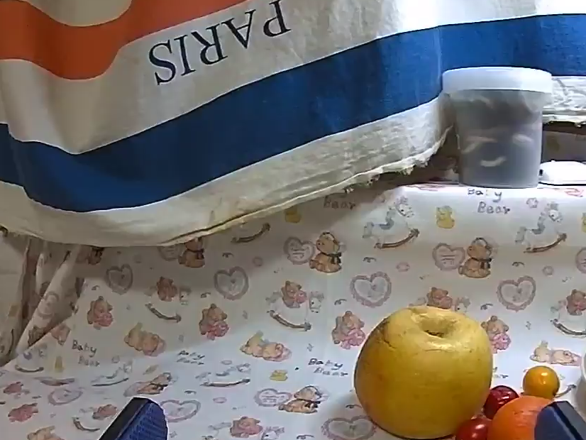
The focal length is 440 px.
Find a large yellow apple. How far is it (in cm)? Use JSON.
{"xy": [422, 377], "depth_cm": 24.0}
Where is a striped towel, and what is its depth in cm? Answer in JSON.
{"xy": [225, 5], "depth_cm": 30.6}
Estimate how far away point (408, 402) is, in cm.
24.3
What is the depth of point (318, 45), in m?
0.32
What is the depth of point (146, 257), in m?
0.41
